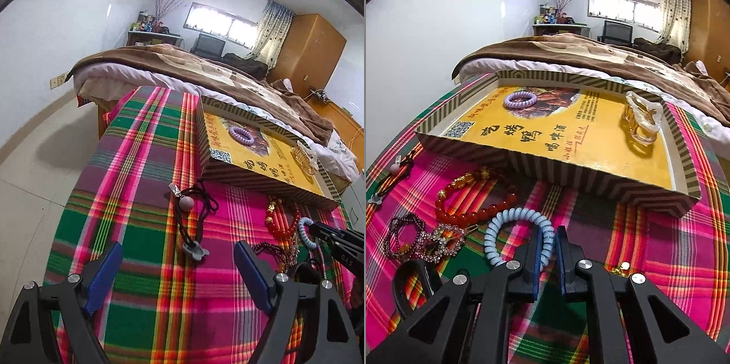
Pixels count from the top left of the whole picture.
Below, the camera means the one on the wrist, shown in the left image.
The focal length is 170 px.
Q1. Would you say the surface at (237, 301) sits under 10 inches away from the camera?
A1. Yes.

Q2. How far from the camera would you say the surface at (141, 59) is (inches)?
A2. Roughly 26.4 inches.

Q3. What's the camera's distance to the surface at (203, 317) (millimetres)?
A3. Roughly 109 millimetres.

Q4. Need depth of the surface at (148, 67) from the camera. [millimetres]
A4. Roughly 625 millimetres.

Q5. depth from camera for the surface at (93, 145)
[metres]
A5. Roughly 0.915 metres.

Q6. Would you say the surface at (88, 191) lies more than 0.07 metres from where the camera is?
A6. Yes.

